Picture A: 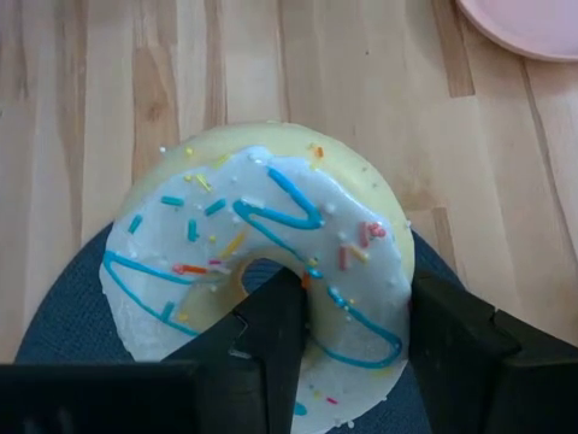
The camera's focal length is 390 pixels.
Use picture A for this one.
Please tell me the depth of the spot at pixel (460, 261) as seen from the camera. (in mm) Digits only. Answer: 300
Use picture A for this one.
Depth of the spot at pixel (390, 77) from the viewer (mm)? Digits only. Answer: 341
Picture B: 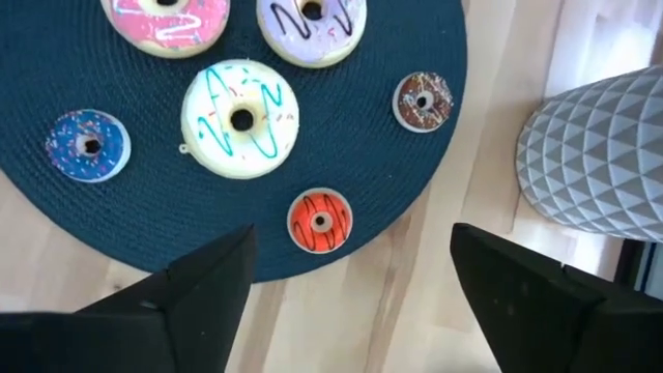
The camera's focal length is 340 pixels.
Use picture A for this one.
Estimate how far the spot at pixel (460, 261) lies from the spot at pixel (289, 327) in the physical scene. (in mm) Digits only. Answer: 262
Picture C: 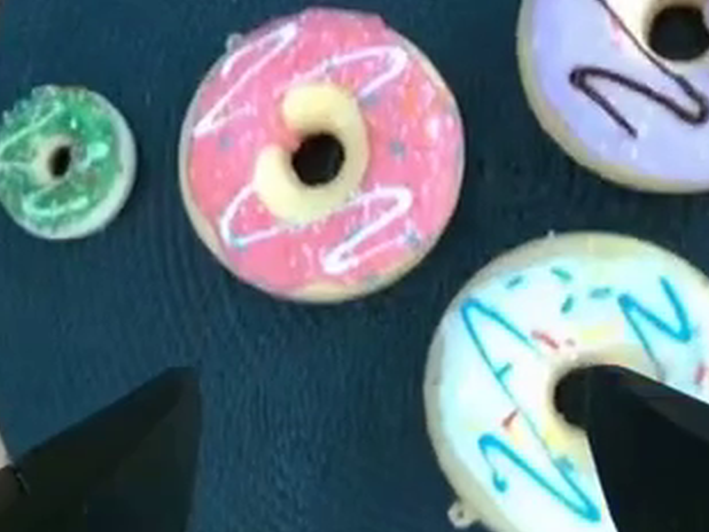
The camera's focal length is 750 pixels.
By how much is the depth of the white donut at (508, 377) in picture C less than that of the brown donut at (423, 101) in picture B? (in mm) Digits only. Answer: 87
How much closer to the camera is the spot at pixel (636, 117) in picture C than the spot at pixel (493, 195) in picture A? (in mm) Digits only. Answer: 126
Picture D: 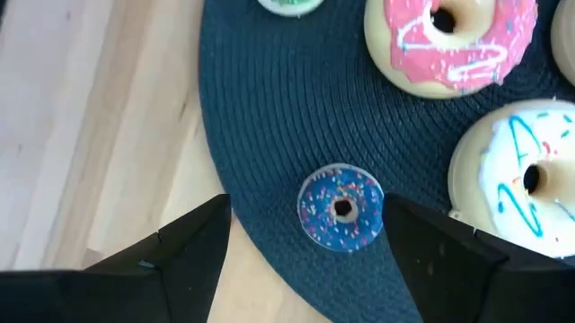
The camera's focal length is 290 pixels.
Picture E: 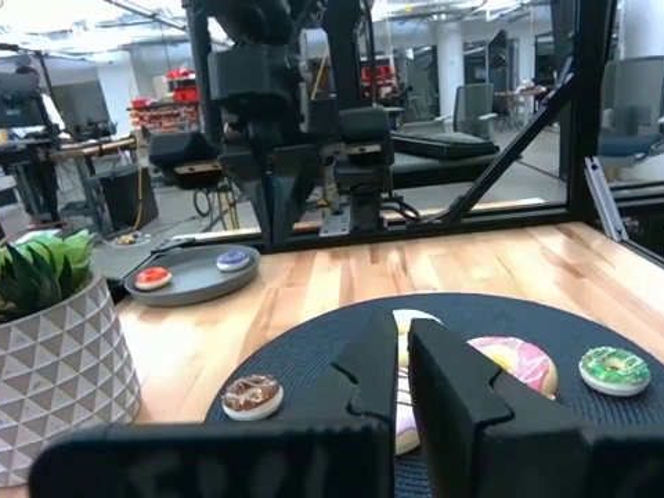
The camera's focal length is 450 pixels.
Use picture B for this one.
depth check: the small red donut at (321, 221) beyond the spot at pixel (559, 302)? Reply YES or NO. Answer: YES
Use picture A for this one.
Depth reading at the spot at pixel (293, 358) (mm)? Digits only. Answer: 81
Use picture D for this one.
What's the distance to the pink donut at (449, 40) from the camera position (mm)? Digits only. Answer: 147
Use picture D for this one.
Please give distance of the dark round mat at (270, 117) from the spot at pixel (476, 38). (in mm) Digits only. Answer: 116
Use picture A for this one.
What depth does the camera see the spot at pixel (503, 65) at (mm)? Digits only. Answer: 331
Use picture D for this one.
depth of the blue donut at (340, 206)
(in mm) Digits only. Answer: 171
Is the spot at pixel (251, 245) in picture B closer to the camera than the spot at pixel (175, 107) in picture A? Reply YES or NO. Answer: YES
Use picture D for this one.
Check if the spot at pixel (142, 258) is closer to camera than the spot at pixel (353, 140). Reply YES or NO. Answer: YES
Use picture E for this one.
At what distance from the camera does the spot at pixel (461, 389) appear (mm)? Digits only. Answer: 67
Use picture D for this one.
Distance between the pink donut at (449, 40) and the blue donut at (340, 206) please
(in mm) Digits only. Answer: 104
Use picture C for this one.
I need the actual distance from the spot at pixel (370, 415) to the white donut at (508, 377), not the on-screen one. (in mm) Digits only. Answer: 53
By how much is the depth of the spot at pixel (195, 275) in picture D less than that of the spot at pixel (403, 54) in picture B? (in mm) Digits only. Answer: 211
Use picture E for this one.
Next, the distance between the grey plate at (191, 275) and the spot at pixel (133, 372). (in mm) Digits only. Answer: 291
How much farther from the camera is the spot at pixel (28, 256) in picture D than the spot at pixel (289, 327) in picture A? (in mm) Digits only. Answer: 118
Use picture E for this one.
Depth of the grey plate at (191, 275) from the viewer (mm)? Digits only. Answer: 698
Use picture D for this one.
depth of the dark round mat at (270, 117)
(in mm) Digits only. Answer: 179
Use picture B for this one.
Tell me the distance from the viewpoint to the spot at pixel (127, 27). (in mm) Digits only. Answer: 218
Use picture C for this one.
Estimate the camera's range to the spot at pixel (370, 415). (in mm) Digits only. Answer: 221
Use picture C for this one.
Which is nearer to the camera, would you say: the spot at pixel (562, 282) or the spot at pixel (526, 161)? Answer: spot at pixel (562, 282)
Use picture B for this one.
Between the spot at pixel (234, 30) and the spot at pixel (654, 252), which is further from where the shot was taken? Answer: spot at pixel (654, 252)
